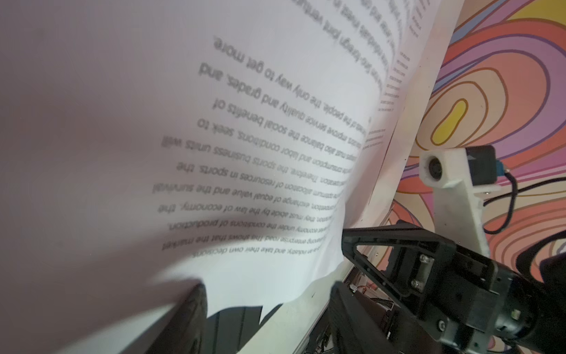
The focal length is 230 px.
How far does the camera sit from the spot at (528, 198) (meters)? roughly 0.474 meters
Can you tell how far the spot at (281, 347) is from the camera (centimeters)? roughly 23.5 centimeters
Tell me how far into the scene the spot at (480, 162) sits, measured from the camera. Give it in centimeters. roughly 21.2 centimeters
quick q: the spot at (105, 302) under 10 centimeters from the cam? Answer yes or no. yes
